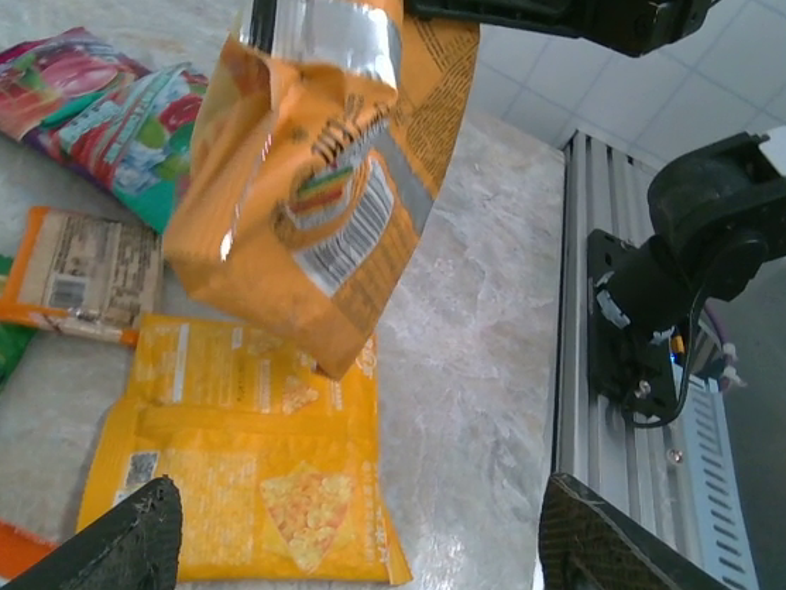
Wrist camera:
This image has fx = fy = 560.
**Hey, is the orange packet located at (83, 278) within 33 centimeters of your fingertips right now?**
Yes

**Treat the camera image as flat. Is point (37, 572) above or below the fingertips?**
Below.

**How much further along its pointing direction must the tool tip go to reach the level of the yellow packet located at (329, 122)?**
About 82 millimeters.

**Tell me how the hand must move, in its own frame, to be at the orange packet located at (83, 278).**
Left by 146 millimeters, down by 44 millimeters, forward by 198 millimeters.

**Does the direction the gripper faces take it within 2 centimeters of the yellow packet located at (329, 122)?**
No

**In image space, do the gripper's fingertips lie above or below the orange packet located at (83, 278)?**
Below.

